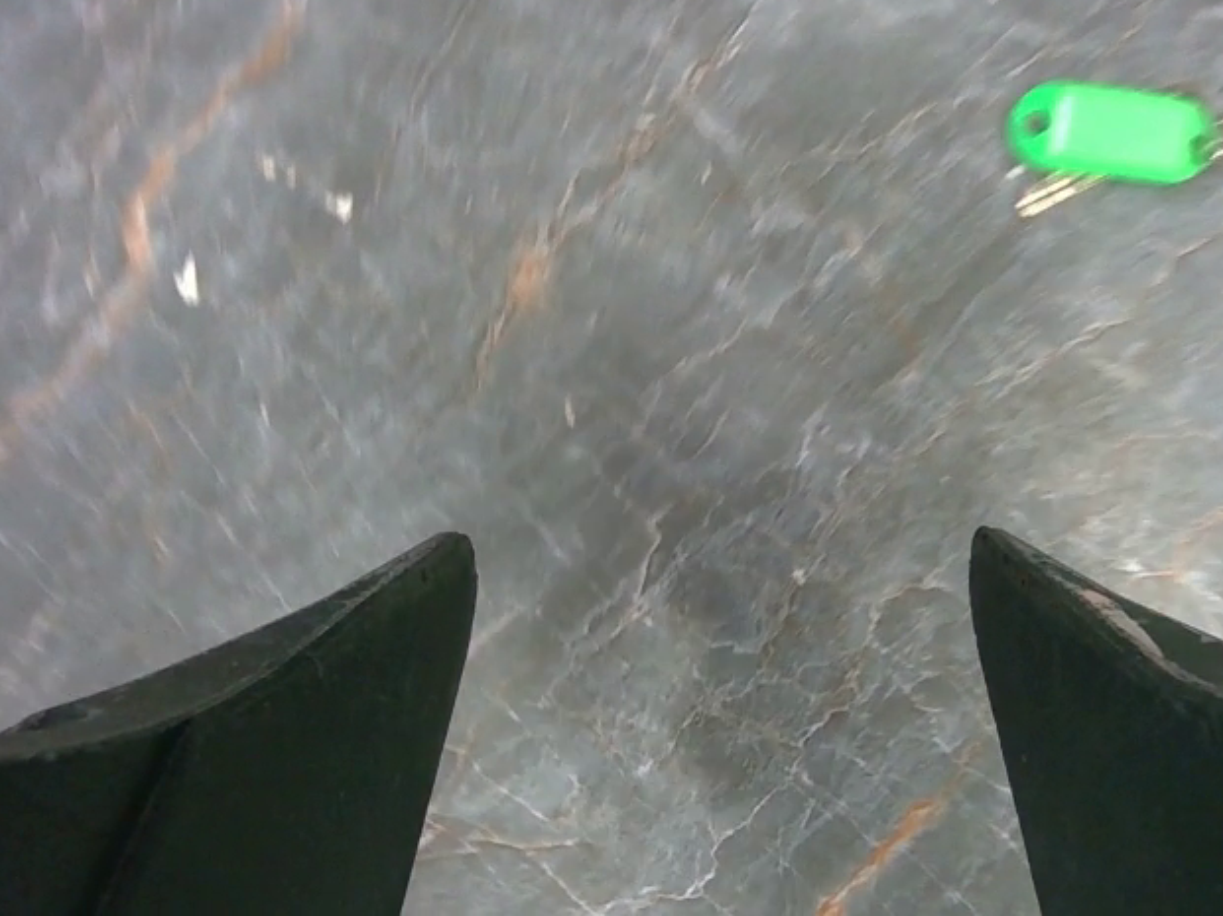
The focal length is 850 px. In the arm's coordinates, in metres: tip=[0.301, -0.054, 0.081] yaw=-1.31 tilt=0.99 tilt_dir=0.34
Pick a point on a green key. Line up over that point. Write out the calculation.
Green key: pixel (1095, 129)
Spot straight below the gripper: (752, 545)
Gap right in the image ≈ 0.086 m
Gap up in the image ≈ 0.101 m
Image right, in the arm's axes = (cos(yaw), sin(yaw)) = (cos(-1.31), sin(-1.31)) = (0.258, -0.966)
Image up, in the arm's axes = (-sin(yaw), cos(yaw)) = (0.966, 0.258)
Move = gap right × image right + gap up × image up = 0.086 × (0.258, -0.966) + 0.101 × (0.966, 0.258) = (0.120, -0.057) m
Target = tip + move = (0.301, -0.054) + (0.120, -0.057) = (0.421, -0.111) m
Distance to move = √(0.120² + (-0.057)²) = 0.133 m
Lined up before the move (within 0.02 m)? 0.133 ≥ 0.02, so no
